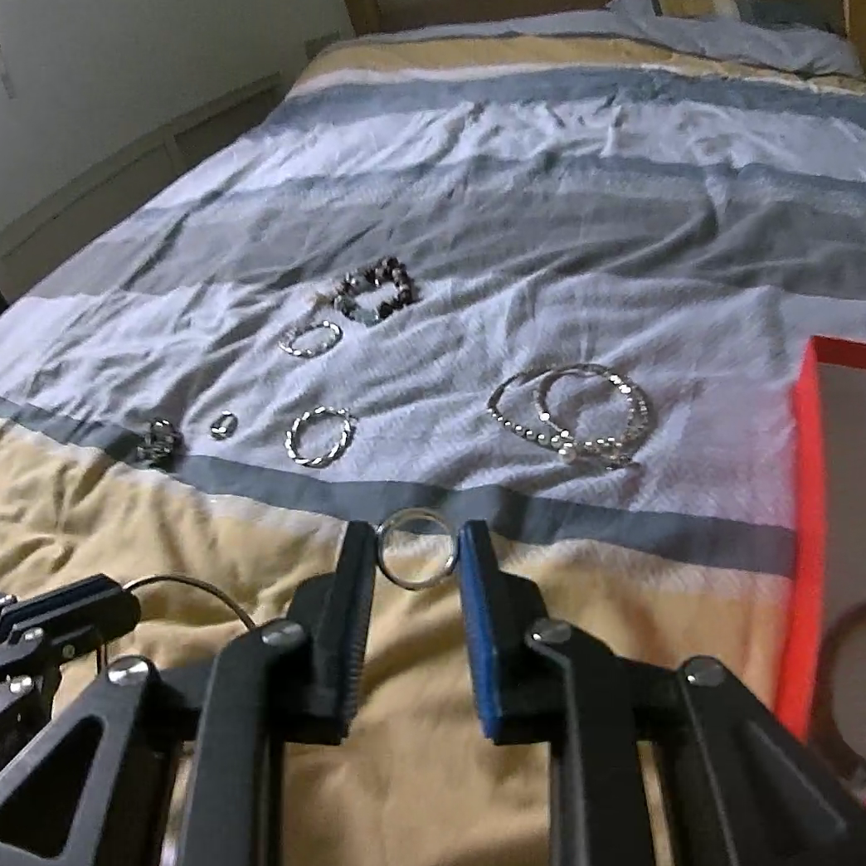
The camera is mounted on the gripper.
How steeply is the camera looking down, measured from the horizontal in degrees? around 47°
